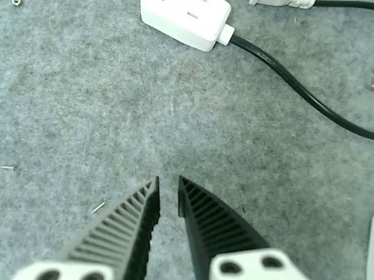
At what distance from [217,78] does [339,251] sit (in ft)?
0.373

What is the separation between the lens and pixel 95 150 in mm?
145

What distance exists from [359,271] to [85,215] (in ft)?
0.490

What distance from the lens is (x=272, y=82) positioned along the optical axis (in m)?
0.148

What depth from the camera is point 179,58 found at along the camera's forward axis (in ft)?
0.491

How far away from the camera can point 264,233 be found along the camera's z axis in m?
0.142

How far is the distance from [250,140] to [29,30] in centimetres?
14.0

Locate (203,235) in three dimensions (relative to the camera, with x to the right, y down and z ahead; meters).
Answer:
(0.007, 0.030, 0.081)

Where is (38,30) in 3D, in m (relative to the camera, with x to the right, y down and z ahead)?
(-0.082, -0.061, 0.153)

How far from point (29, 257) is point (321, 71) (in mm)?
188

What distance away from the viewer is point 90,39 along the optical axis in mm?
152

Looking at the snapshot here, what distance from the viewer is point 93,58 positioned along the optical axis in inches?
5.93

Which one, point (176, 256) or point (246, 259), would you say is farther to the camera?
point (176, 256)

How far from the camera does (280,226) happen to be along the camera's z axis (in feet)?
0.467

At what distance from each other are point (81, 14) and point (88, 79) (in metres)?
0.039

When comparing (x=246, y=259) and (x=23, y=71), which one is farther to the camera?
(x=23, y=71)

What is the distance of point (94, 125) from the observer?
0.147 metres

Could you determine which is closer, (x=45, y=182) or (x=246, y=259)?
(x=246, y=259)

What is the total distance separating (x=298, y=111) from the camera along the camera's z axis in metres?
0.147

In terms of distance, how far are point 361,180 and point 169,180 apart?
104mm

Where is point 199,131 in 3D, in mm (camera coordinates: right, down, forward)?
(10, -3, 146)
